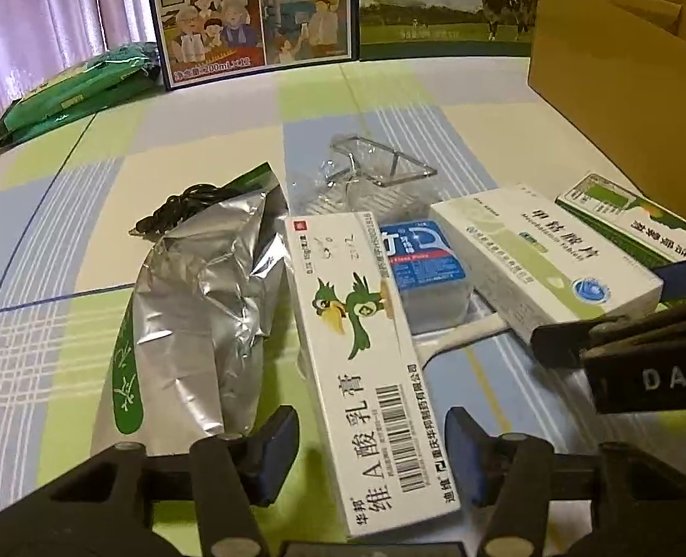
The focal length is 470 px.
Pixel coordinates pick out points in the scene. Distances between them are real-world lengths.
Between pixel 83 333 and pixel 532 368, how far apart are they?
0.237 m

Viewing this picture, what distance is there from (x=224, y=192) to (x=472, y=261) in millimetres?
136

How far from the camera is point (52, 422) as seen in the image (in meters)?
0.192

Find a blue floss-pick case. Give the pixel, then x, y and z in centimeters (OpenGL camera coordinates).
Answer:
(427, 272), at (3.9, 0.3, -21.2)

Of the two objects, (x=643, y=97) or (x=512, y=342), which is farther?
(x=643, y=97)

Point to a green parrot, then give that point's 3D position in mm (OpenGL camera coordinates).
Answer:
[363, 307], at (8, -11, -172)

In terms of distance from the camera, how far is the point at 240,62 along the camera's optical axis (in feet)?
1.551

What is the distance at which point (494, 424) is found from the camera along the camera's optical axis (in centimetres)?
18.4

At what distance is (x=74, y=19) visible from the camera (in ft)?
3.445

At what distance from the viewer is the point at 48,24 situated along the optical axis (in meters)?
1.032

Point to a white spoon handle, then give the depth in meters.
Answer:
[465,335], 0.220 meters

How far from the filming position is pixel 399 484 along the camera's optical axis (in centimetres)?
14.2

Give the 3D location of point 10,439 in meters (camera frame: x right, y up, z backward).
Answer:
(-0.172, -0.078, -0.184)

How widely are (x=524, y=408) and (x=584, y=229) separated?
0.107 m

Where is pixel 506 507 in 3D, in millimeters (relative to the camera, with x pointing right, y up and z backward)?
(28, -39, -69)

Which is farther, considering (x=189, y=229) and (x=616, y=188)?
(x=616, y=188)

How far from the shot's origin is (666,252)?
21.4 centimetres

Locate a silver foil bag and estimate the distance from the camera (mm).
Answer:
(202,303), 198 mm

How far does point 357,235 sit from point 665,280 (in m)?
0.151

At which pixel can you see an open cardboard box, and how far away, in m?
(659, 109), 0.260 m

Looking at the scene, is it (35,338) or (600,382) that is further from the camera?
(35,338)

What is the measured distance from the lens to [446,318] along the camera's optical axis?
8.73 inches

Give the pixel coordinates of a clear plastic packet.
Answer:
(371, 172)
